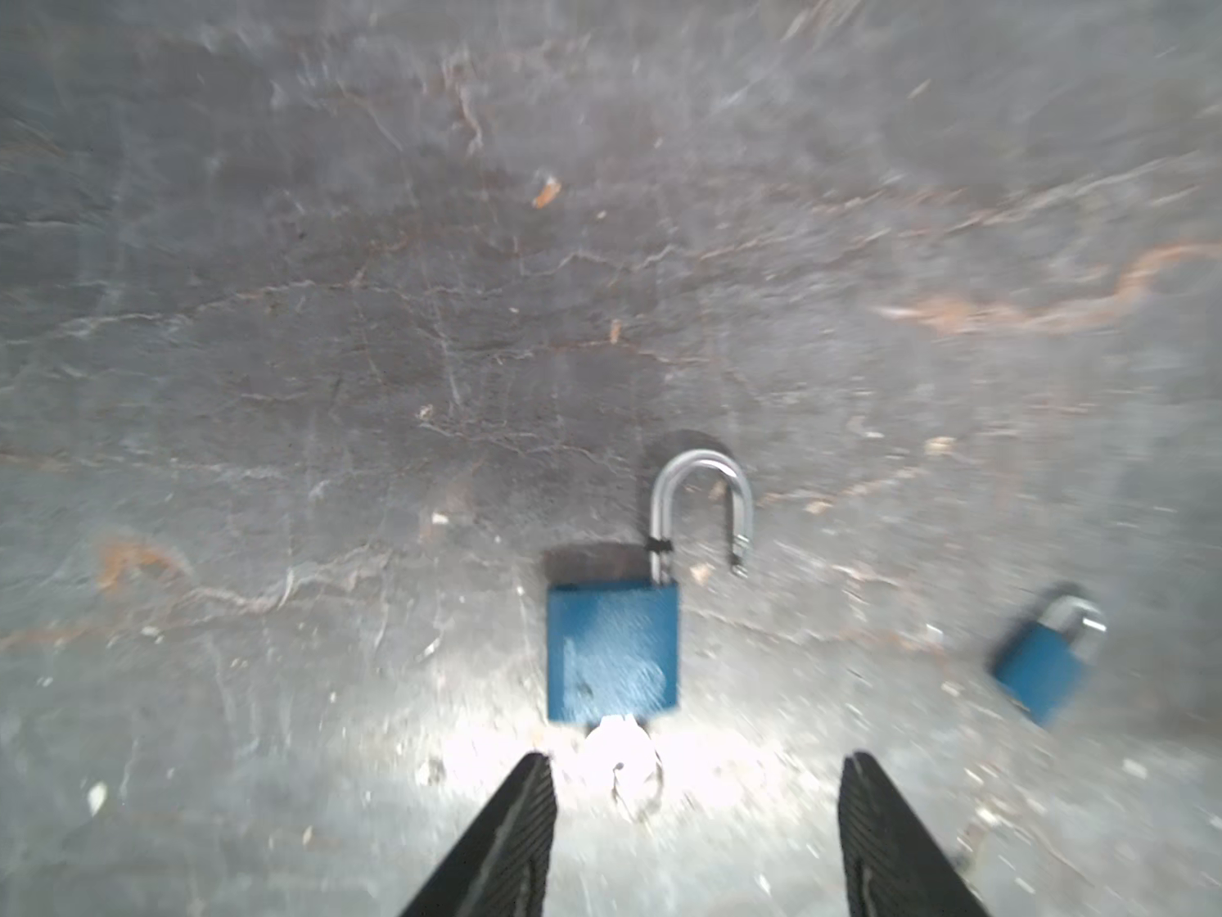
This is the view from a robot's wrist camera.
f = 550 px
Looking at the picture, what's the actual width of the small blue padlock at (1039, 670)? ~1.0 inches
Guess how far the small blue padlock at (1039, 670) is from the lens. ~7.3 inches
